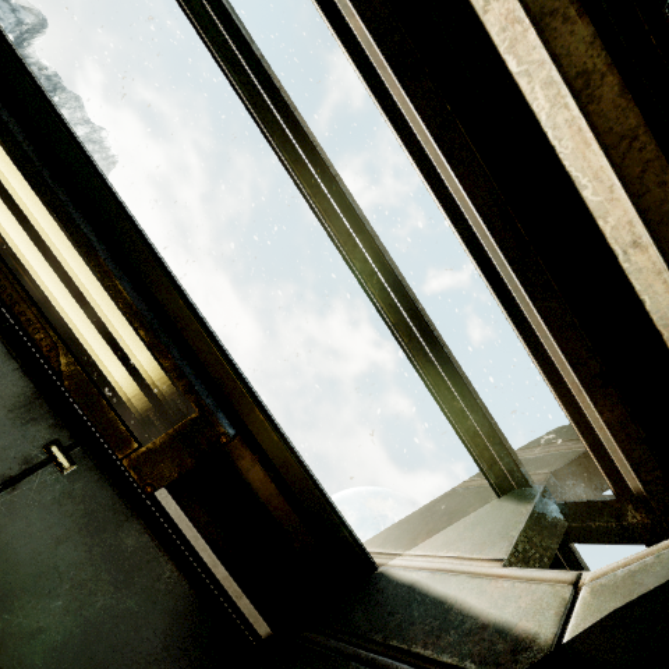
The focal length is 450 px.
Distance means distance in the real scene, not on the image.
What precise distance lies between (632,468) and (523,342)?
53 cm

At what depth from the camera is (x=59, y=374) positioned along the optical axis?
179cm

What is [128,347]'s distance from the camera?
1.68 metres

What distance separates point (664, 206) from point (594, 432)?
2.32 feet

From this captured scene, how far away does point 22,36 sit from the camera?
41035 millimetres

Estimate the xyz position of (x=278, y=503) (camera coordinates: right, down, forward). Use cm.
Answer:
(-23, 69, 177)

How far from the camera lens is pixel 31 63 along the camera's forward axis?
42.6 meters

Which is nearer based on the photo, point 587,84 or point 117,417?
point 587,84

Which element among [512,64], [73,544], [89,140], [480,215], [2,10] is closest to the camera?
[512,64]

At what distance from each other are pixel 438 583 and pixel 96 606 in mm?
1237

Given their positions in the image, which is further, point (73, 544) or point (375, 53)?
point (73, 544)

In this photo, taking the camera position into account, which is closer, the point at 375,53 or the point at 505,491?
the point at 375,53

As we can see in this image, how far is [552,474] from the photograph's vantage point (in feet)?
5.42

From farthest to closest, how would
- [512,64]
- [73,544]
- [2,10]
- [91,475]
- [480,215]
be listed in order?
[2,10] > [91,475] > [73,544] > [480,215] > [512,64]

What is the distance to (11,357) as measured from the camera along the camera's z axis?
5.73 ft

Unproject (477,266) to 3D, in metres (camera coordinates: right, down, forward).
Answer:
(0.45, -0.21, 1.41)

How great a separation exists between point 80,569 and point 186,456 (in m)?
0.55

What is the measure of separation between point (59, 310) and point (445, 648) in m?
1.71

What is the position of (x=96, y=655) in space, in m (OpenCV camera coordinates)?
(-0.84, 1.14, 1.53)

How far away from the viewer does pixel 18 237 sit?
1.68 meters

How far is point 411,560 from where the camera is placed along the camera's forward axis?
1672mm

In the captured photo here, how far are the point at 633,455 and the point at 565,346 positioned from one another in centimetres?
41

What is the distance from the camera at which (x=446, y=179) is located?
1.36 meters
